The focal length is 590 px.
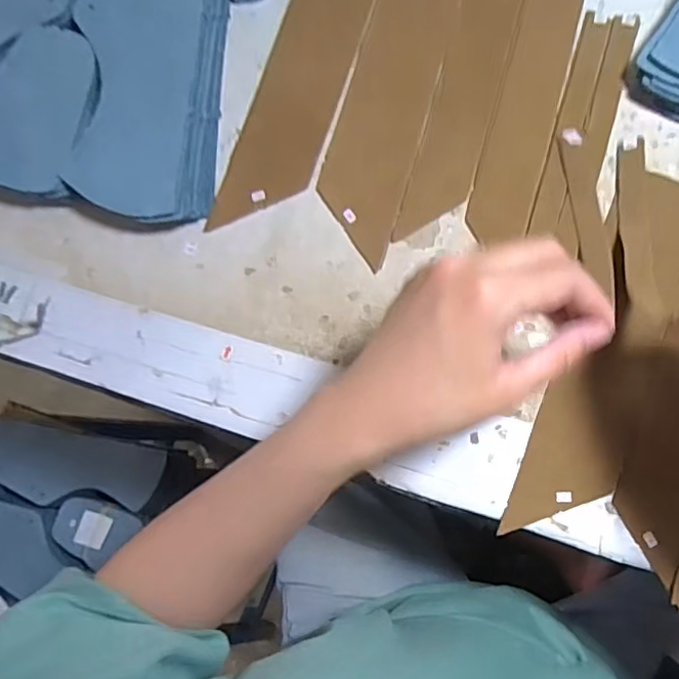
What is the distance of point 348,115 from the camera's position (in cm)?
42.2

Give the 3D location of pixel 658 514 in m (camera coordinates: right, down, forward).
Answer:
(0.181, 0.100, 0.300)

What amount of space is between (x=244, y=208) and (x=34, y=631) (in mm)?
269

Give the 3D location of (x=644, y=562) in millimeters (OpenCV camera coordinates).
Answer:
(172, 126, 295)

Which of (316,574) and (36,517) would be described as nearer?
(316,574)

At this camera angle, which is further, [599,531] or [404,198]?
[404,198]

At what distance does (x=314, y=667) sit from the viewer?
231 millimetres

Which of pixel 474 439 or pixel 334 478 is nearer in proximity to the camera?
pixel 334 478

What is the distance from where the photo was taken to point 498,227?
374 mm

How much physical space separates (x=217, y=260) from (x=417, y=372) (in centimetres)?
21.3

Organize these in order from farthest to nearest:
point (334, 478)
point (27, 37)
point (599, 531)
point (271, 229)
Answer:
point (27, 37)
point (271, 229)
point (599, 531)
point (334, 478)

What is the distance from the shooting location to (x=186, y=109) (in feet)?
1.38

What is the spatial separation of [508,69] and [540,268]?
22.3 centimetres

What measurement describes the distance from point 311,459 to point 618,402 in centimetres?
18.8

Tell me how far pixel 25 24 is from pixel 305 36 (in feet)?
0.57

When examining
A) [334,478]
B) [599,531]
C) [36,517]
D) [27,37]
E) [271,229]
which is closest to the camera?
[334,478]

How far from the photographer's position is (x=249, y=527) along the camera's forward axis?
0.944 ft

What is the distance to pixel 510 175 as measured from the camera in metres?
0.38

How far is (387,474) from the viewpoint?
1.125ft

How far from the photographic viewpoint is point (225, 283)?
1.340ft

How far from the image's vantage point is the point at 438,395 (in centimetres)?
23.4

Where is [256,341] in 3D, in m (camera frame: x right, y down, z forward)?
(-0.047, 0.005, 0.389)

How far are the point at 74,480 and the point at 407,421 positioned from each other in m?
0.63
